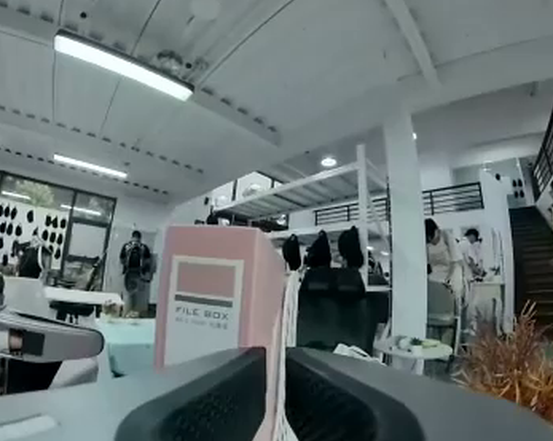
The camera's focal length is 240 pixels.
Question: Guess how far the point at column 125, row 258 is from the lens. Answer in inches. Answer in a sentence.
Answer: The point at column 125, row 258 sits 171.3 in from the camera.

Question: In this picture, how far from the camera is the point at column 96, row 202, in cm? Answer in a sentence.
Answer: Looking through the camera, the point at column 96, row 202 is about 487.5 cm away.

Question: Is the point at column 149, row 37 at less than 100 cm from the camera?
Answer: No.

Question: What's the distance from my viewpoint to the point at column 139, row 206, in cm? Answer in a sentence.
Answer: Relative to the camera, the point at column 139, row 206 sits at a depth of 530.1 cm.

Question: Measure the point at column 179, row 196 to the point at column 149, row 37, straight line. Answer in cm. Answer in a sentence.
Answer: Taking depth into account, the point at column 179, row 196 and the point at column 149, row 37 are 395.5 cm apart.

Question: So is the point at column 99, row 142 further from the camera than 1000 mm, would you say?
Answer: Yes.

